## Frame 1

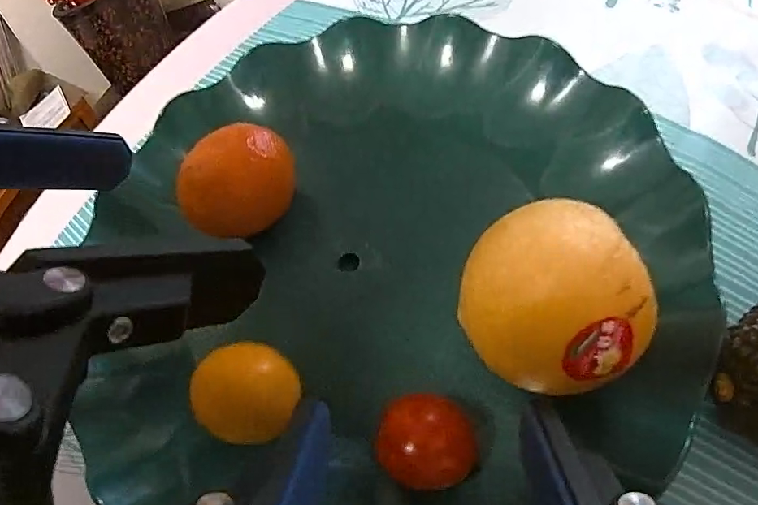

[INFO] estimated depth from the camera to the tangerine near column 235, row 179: 16.0 centimetres
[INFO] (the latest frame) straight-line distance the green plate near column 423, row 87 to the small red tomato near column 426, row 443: 14.9 centimetres
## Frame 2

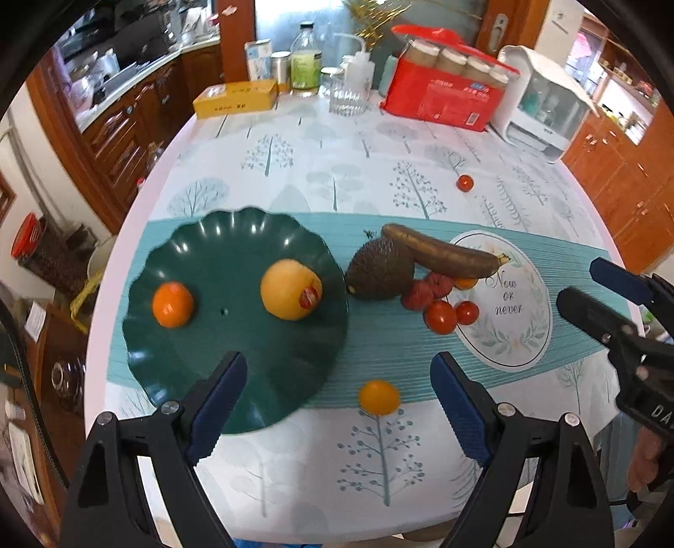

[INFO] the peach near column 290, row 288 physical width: 5.4 centimetres
